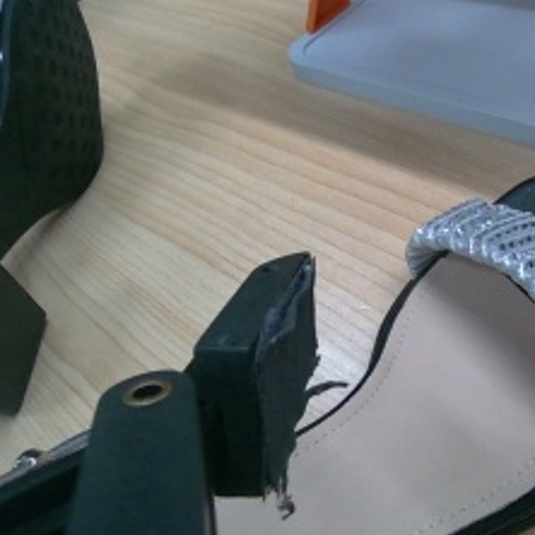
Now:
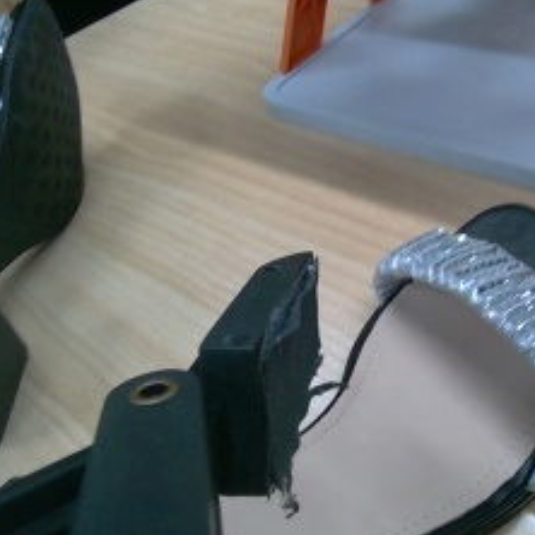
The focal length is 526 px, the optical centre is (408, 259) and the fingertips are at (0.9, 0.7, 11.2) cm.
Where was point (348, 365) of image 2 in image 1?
[377, 342]
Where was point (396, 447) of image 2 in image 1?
[430, 431]
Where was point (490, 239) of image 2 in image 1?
[533, 211]
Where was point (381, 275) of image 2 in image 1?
[416, 247]
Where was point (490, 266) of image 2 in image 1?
out of view
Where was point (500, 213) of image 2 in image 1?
out of view
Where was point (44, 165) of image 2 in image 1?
[55, 124]
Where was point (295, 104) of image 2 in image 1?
[322, 66]
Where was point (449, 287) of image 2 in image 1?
[493, 261]
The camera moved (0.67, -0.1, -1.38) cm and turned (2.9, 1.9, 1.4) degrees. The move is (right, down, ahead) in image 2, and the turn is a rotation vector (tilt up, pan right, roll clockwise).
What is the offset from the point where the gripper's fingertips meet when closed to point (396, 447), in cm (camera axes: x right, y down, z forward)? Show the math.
Match in image 1: (430, 431)
Lens distortion: small
With the camera's turn undone = (430, 431) rotated by (-2.9, -1.9, -1.4) degrees = (417, 460)
Disparity in x = 417 − 396 = 21 px
Pixels from centre = 417 − 408 = 9 px
Depth = (focal length × move right − pixels from centre × move ahead) / disparity = (526 × 0.67 − 9 × (-1.38)) / 21 = (352.42 − (-12.42)) / 21 = 364.84 / 21 = 17.4 cm
Right of the camera = (x − centre x) × depth / focal length = (396 − 408) × 17.4 / 526 = -0.4 cm
Down from the camera = (y − centre y) × depth / focal length = (447 − 259) × 17.4 / 526 = 6.2 cm
Offset = (right, down, depth) − fingertips = (-0.4, 6.2, 17.4) − (0.9, 0.7, 11.2) = (-1.3, 5.5, 6.2) cm
Is that point where the fingertips would close? no
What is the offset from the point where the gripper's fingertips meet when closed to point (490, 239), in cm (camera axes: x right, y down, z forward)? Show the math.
Match in image 1: (533, 211)
Lens distortion: small
With the camera's turn undone = (533, 211) rotated by (-2.9, -1.9, -1.4) degrees = (513, 235)
Disparity in x = 513 − 490 = 23 px
Pixels from centre = 513 − 408 = 105 px
Depth = (focal length × move right − pixels from centre × move ahead) / disparity = (526 × 0.67 − 105 × (-1.38)) / 23 = (352.42 − (-144.9)) / 23 = 497.32 / 23 = 21.6 cm
Right of the camera = (x − centre x) × depth / focal length = (490 − 408) × 21.6 / 526 = 3.4 cm
Down from the camera = (y − centre y) × depth / focal length = (239 − 259) × 21.6 / 526 = -0.8 cm
Offset = (right, down, depth) − fingertips = (3.4, -0.8, 21.6) − (0.9, 0.7, 11.2) = (2.5, -1.5, 10.4) cm
Is that point where the fingertips would close? no
